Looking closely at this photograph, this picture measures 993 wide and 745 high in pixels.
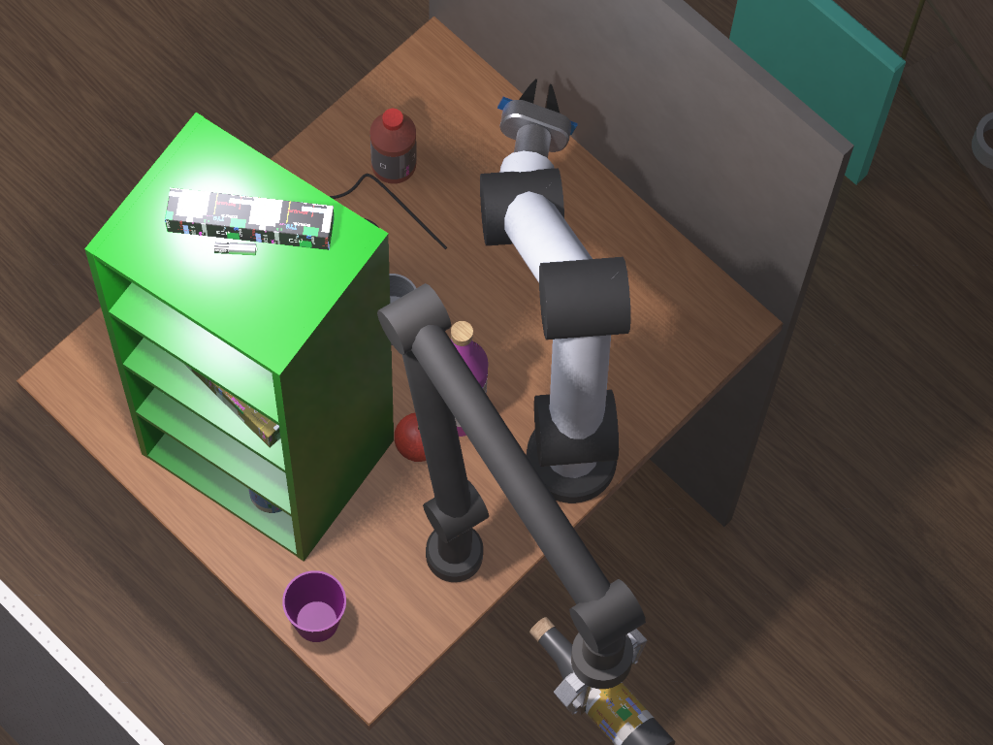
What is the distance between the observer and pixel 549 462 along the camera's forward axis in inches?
147.09

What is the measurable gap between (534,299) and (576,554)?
2.848 feet

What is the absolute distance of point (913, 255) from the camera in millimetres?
5029

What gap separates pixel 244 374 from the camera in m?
3.351

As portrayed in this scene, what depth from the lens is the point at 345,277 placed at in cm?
321.4

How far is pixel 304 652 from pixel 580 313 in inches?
26.86

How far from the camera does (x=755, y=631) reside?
474.5 centimetres

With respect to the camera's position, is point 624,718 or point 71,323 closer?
point 624,718

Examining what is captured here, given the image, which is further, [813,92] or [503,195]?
[813,92]

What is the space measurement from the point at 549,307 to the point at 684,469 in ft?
4.503

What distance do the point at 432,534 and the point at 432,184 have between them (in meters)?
0.566

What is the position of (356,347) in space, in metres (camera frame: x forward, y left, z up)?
(3.408, 0.178, 0.031)

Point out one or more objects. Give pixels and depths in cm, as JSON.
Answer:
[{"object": "bottle", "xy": [605, 702], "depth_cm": 340.2}, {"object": "battery", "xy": [235, 248], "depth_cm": 321.1}]

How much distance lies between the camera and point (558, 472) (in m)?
3.839

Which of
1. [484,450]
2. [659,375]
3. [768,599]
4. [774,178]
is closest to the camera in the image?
[484,450]

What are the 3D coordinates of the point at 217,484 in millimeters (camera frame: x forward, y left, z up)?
(3846, 399, -160)

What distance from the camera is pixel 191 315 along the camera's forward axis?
3191 mm

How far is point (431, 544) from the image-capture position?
3796 millimetres
